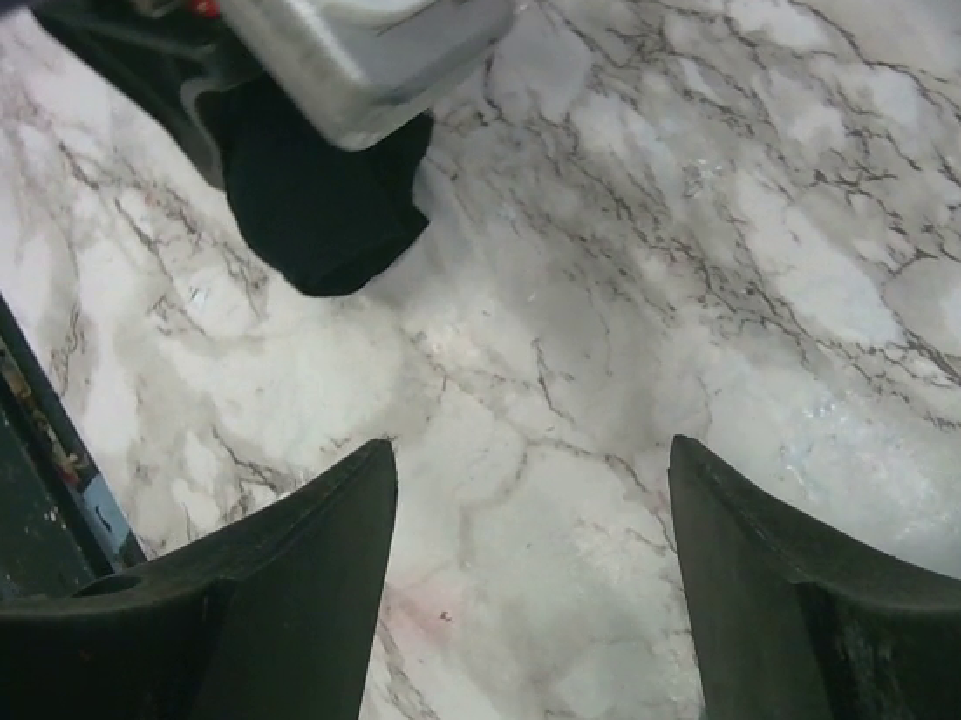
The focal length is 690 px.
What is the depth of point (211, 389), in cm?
28.8
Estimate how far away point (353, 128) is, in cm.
12.5
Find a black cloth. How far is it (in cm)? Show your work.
Location: (328, 213)
Opposite edges: (226, 173), (424, 217)
Size in the image = sqrt((424 - 226)**2 + (217 - 173)**2) = 203 px
Actual size ~ 6.9 cm
Distance = focal length * actual size / size in the image = 690 * 6.9 / 203 = 23.5 cm
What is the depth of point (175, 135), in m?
0.234
